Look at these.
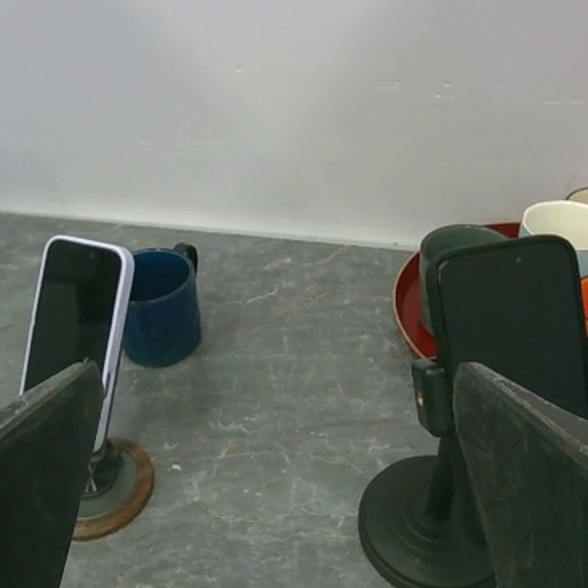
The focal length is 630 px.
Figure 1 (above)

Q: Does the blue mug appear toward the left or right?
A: Left.
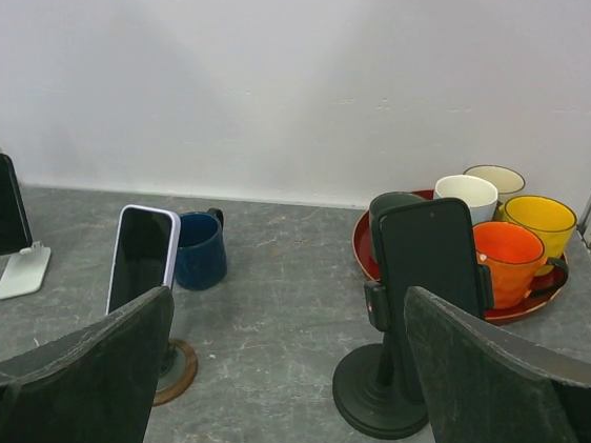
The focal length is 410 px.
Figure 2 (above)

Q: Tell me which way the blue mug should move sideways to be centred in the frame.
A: Right.
